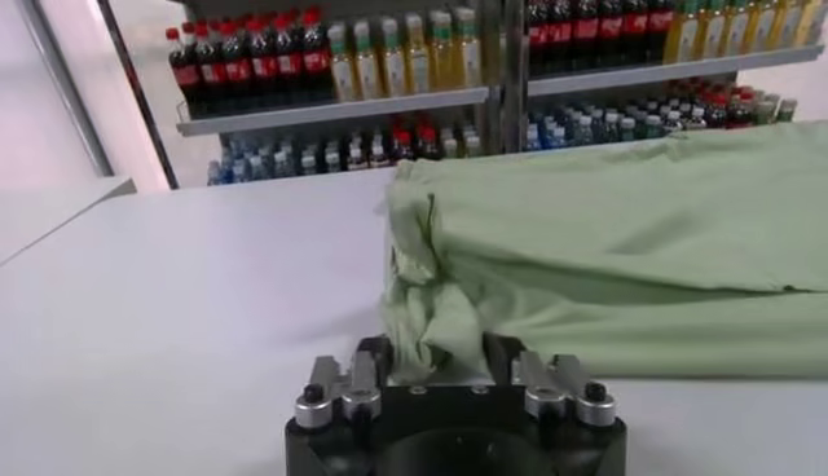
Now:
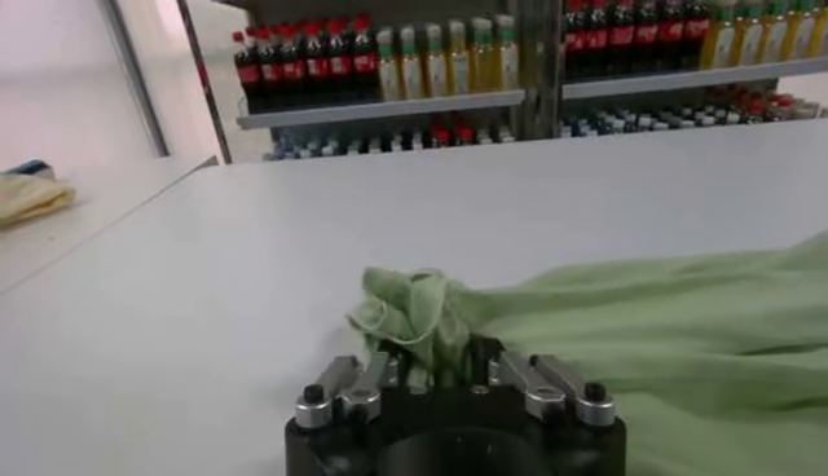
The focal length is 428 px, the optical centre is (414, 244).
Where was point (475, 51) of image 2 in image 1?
[435, 46]
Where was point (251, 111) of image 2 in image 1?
[193, 116]
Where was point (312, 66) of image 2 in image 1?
[258, 66]
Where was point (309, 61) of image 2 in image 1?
[255, 60]
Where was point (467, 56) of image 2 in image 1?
[427, 52]
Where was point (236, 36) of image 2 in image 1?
[170, 34]
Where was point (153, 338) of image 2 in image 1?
out of view
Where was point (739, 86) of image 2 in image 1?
[702, 78]
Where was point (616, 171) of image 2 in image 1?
[599, 195]
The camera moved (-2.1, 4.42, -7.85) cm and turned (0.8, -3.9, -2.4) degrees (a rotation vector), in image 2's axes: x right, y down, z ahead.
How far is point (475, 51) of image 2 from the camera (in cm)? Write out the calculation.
Match in image 1: (435, 46)
Lens distortion: small
Corrected for the turn = (435, 46) rotated by (-0.8, 3.9, 2.4) degrees = (472, 54)
Shift in x = 472 - 475 = -3 px, too small to triangulate
Estimated depth: about 125.3 cm
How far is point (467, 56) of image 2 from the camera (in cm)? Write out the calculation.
Match in image 1: (427, 52)
Lens distortion: small
Corrected for the turn = (427, 52) rotated by (-0.8, 3.9, 2.4) degrees = (464, 60)
Shift in y = 60 - 56 = 4 px, too small to triangulate
Estimated depth: about 125.1 cm
